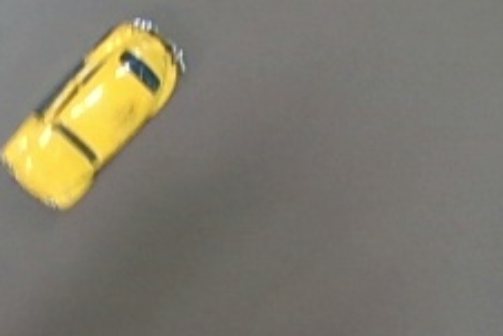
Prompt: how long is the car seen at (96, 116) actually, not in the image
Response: Approx. 106 millimeters.

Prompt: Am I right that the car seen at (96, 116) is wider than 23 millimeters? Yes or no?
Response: Yes.

